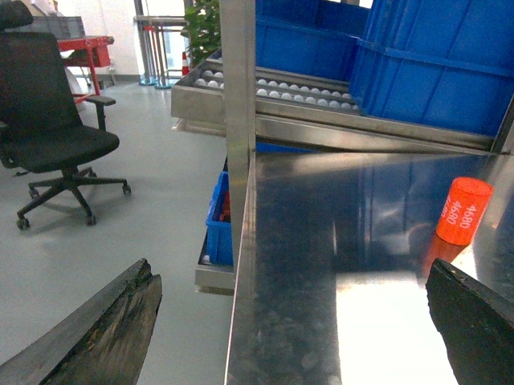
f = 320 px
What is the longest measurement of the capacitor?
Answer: 3.8 in
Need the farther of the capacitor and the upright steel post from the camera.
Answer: The upright steel post
